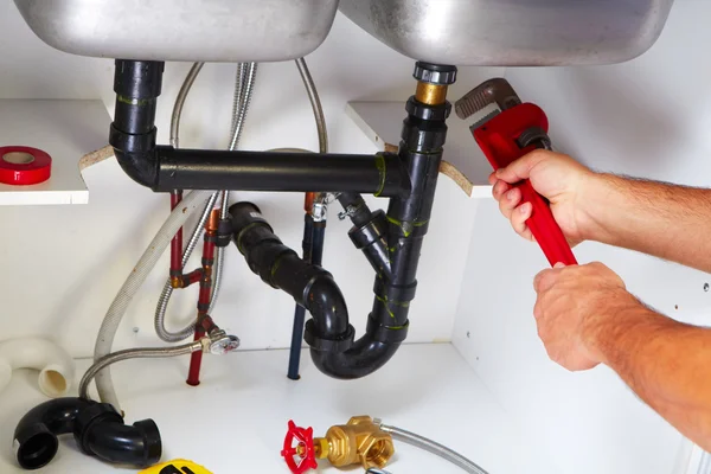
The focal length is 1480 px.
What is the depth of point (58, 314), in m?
1.94
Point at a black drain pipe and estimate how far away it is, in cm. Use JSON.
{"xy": [367, 236], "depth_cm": 172.2}
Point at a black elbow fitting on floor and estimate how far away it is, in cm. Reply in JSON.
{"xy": [85, 433], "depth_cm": 177.2}
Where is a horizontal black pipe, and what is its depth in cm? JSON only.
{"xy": [225, 161], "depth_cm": 158.5}
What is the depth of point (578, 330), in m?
1.38
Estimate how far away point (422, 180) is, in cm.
166.2
